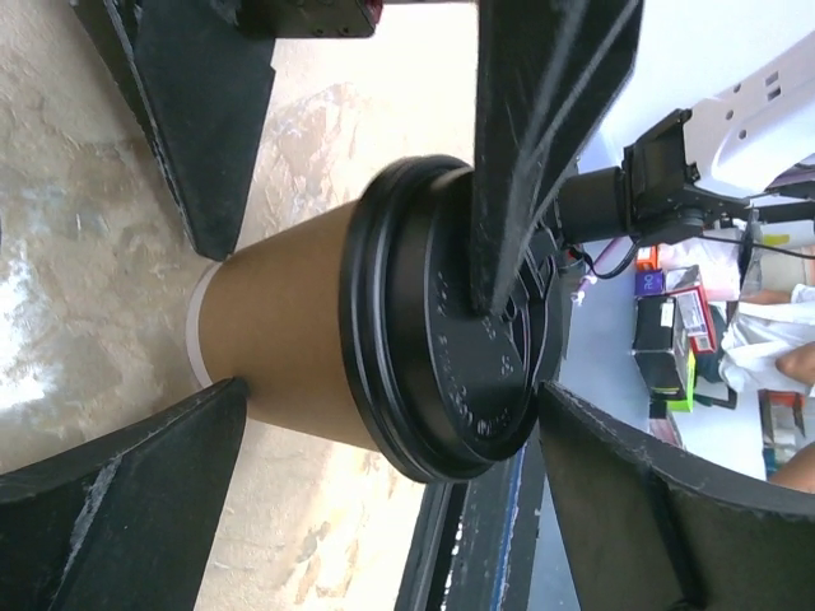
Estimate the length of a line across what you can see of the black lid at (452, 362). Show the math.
Physical size ~ 8.3 cm
Edges: (436, 157), (461, 478)
Size in the image = sqrt((461 - 436)**2 + (478 - 157)**2) = 322 px
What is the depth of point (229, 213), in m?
0.159
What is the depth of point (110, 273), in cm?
14.7
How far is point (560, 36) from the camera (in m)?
0.084
